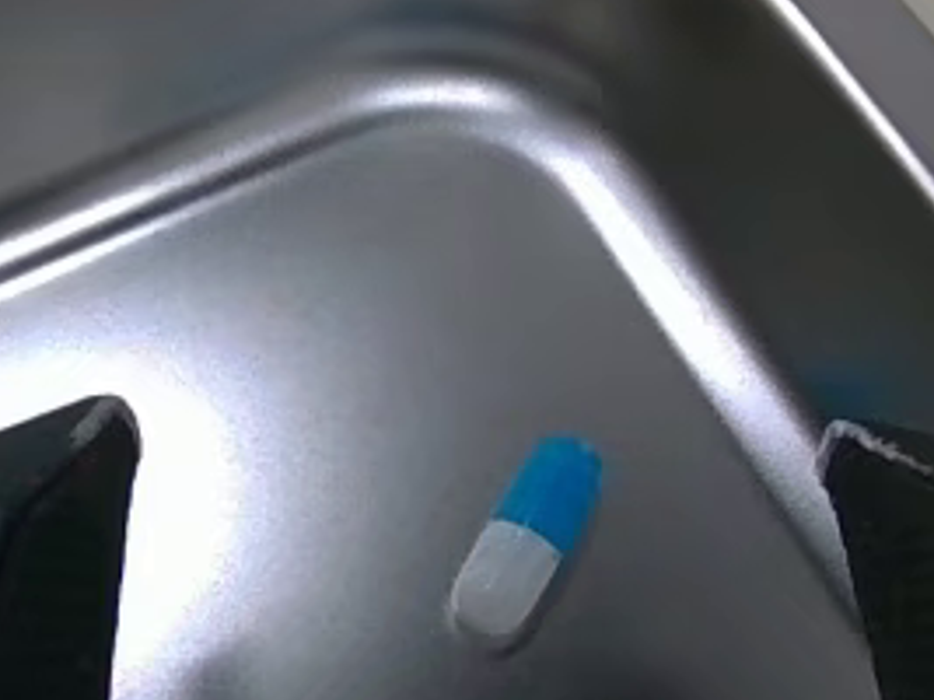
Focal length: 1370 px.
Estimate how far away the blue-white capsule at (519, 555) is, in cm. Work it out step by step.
True span ≈ 2.2 cm
Edges: (473, 639), (582, 443)
Span in the image = √((582 - 473)² + (639 - 443)²) = 224 px
Distance = focal length · true span / span in the image = 1370 · 2.2 / 224 = 13.5 cm
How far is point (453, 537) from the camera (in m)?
0.132
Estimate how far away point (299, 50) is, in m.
0.146
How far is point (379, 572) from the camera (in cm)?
13.0
